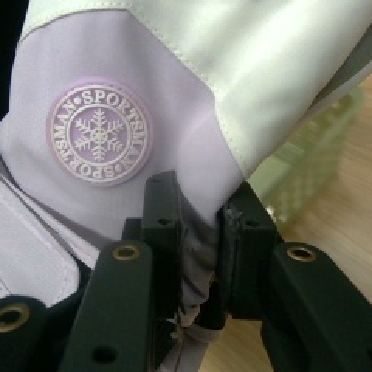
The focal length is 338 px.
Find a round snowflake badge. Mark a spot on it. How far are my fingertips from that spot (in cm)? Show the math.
Where the fingertips would meet: pixel (187, 205), depth ≈ 11.2 cm
Round snowflake badge: pixel (98, 133), depth ≈ 9.2 cm
Ahead = object depth − fingertip depth = 9.2 − 11.2 = -2.0 cm
Right of the fingertips ≈ -2.6 cm
Down from the fingertips ≈ -2.1 cm
Distance = √(ahead² + right² + down²) = √((-2.0)² + (-2.6)² + (-2.1)²) = 3.9 cm
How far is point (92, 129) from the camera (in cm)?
9.2
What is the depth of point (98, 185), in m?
0.10
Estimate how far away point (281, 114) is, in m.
0.08
